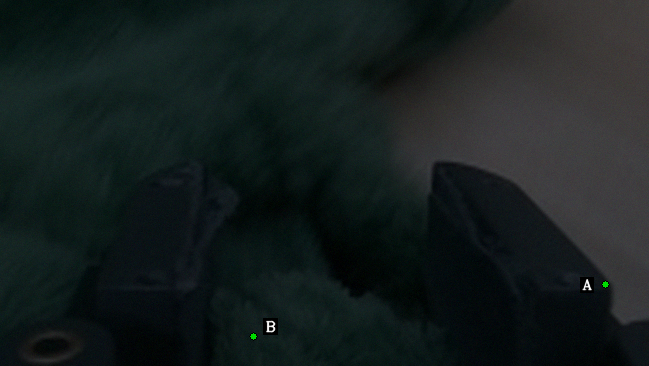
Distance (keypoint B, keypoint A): 4.1 cm
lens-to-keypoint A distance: 7.5 cm
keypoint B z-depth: 9.2 cm
